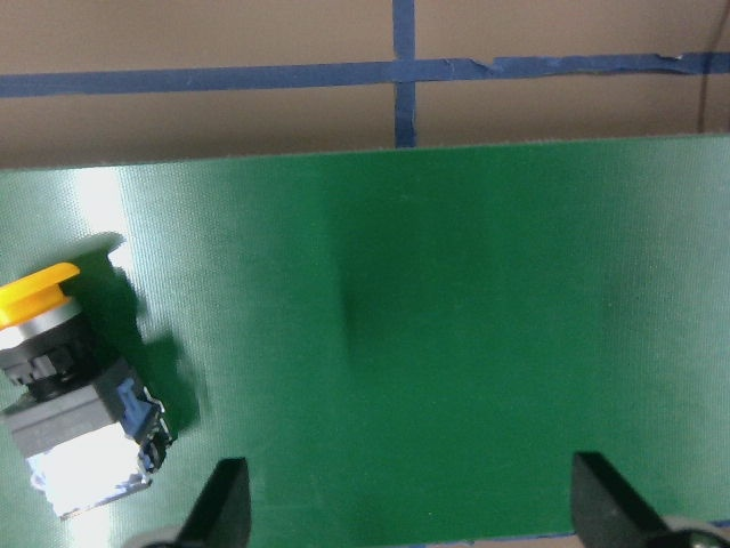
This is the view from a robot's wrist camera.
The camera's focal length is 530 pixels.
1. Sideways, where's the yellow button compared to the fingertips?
left by 122 mm
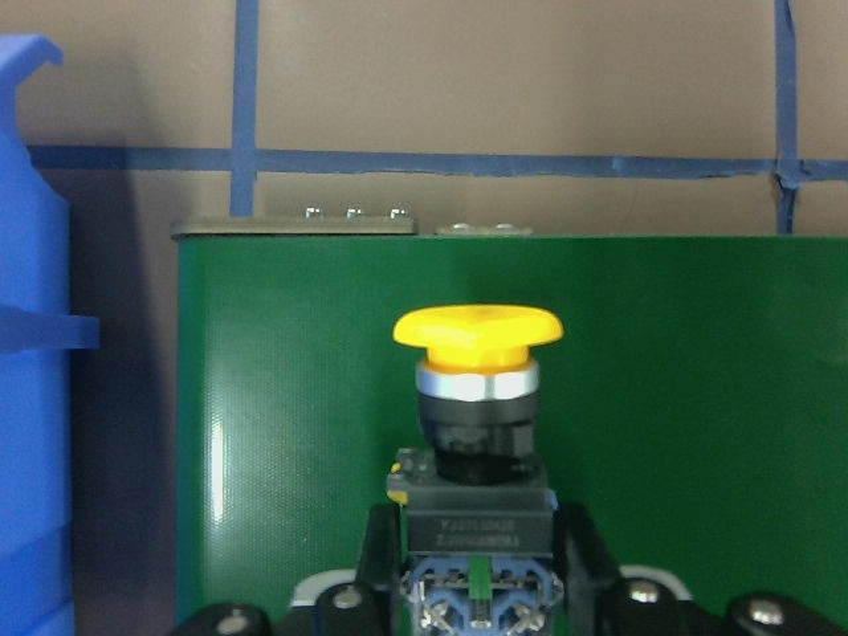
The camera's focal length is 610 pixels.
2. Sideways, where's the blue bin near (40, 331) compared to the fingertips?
left by 149 mm
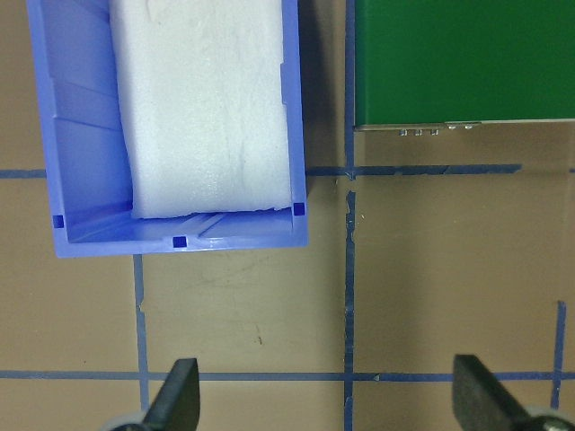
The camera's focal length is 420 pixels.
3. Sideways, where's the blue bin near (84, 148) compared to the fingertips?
left by 189 mm
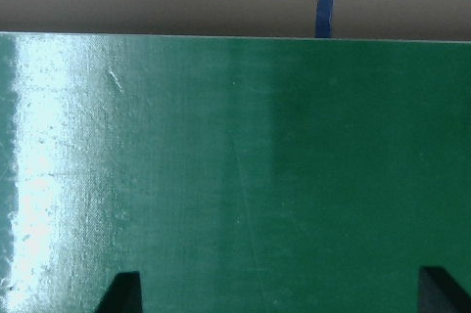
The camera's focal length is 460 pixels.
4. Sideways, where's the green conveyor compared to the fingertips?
right by 6 mm
